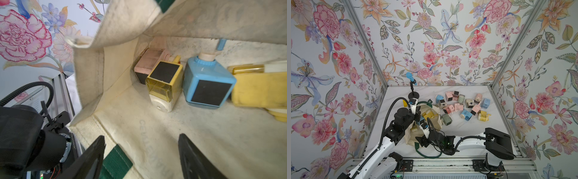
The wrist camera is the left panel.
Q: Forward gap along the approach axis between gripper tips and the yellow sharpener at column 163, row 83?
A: ~8.8 cm
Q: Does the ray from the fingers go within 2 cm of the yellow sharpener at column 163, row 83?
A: no
